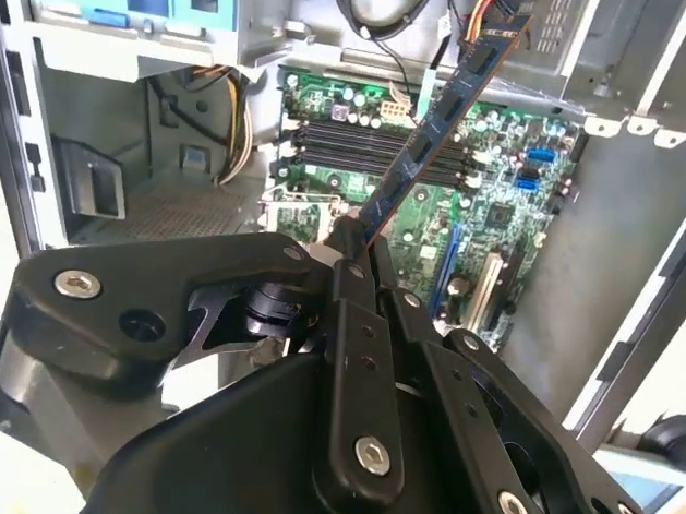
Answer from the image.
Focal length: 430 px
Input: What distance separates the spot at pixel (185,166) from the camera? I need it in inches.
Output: 14.5 in
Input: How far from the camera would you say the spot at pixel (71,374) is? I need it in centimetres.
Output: 6.4 cm
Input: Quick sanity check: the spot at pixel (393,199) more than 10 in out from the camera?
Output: no
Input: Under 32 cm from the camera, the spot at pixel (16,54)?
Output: yes
